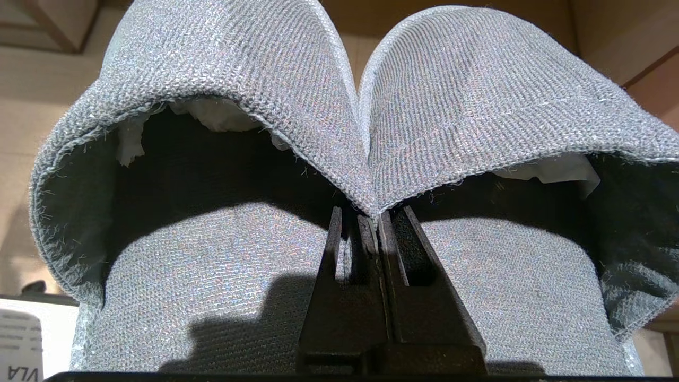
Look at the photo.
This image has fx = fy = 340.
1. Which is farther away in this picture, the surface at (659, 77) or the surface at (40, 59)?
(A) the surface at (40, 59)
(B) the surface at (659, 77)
(A) the surface at (40, 59)
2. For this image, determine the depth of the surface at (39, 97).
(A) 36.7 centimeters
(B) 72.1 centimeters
(B) 72.1 centimeters
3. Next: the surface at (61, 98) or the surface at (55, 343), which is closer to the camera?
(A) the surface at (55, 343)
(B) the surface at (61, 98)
(A) the surface at (55, 343)
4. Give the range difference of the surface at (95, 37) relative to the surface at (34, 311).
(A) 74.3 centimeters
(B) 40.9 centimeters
(B) 40.9 centimeters
